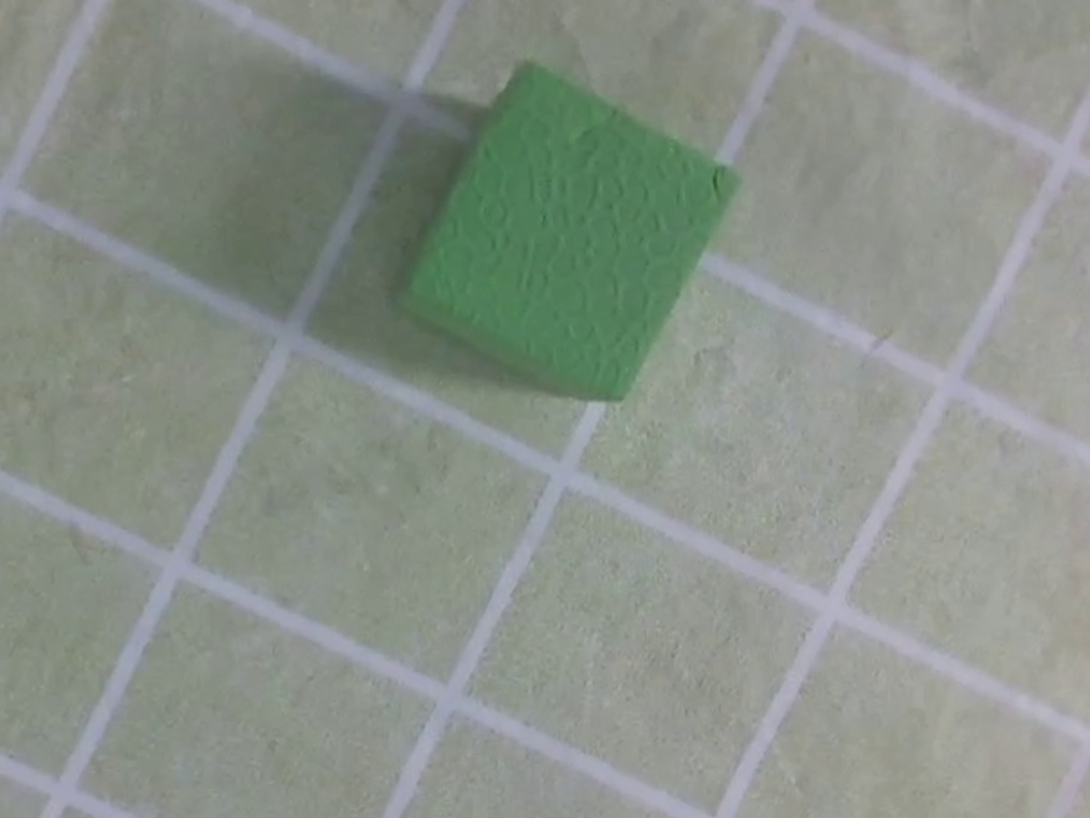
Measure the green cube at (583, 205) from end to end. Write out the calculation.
Physical span ≈ 3.7 cm
Endpoints: (501, 360), (631, 117)
Span in the image = √((631 − 501)² + (360 − 117)²) = 276 px
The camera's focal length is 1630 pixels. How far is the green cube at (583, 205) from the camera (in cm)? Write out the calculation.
Distance from the camera = focal length × physical span ÷ span in the image = 1630 × 3.7 ÷ 276 = 21.9 cm
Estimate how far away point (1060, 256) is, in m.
0.26
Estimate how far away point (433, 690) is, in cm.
26.4
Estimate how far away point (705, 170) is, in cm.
22.5
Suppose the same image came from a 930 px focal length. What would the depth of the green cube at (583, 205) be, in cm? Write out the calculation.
Distance from the camera = focal length × physical span ÷ span in the image = 930 × 3.7 ÷ 276 = 12.5 cm
